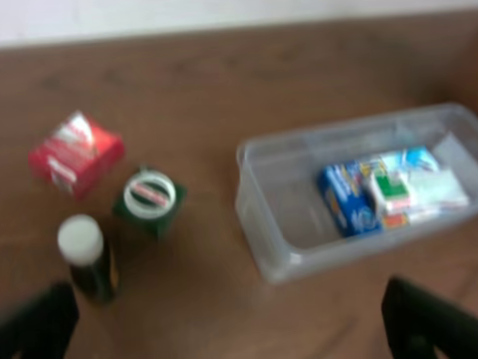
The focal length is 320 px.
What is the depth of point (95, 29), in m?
0.543
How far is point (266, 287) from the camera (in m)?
0.351
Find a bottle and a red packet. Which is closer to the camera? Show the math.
Bottle: at (85, 249), depth ≈ 23.8 cm
Red packet: at (81, 151), depth ≈ 37.5 cm
Depths: 23.8 < 37.5
Closer to the camera: bottle
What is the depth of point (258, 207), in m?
0.297
